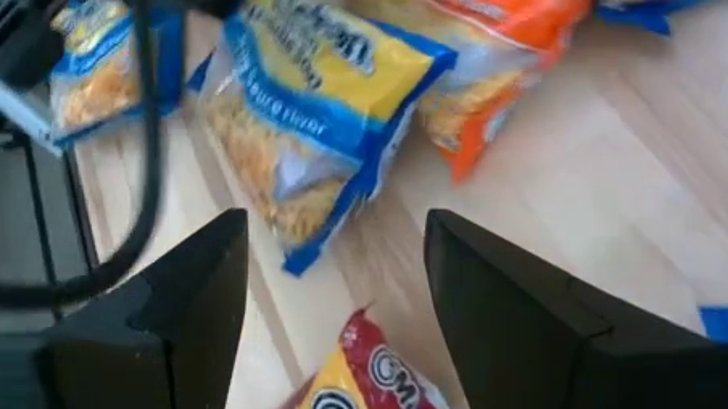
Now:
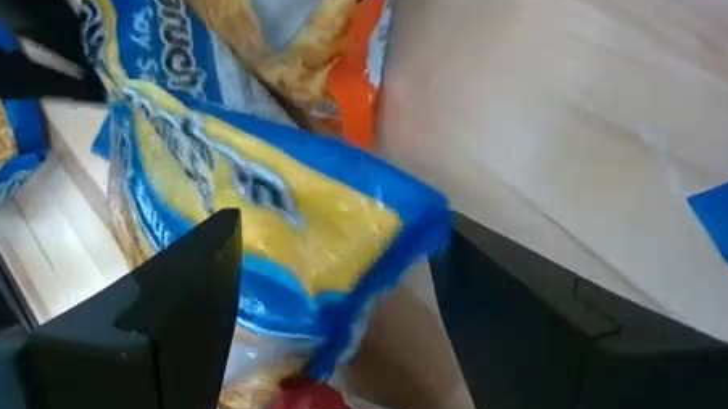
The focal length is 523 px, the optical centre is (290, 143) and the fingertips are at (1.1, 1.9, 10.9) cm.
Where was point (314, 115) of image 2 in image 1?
[437, 143]
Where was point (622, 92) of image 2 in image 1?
[672, 232]
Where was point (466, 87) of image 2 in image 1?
[558, 180]
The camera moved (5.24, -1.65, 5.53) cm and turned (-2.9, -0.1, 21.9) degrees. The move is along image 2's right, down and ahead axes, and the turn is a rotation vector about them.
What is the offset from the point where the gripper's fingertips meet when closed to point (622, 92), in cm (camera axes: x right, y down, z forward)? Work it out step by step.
In image 1: (672, 232)
Lens distortion: small
With the camera's turn undone = (672, 232) rotated by (2.9, 0.1, -21.9) degrees = (674, 57)
Shift in x = 674 - 622 = 52 px
Pixels from centre = 674 - 290 = 384 px
Depth = (focal length * move right - pixels from centre * move ahead) / shift = (523 * 5.24 - 384 * 5.53) / 52 = (2740.52 - 2123.52) / 52 = 617 / 52 = 11.9 cm
Right of the camera = (x - centre x) * depth / focal length = (622 - 290) * 11.9 / 523 = 7.6 cm
Down from the camera = (y - centre y) * depth / focal length = (92 - 143) * 11.9 / 523 = -1.2 cm
Offset = (right, down, depth) - fingertips = (7.6, -1.2, 11.9) - (1.1, 1.9, 10.9) = (6.5, -3.1, 1.0) cm
Between the fingers? no
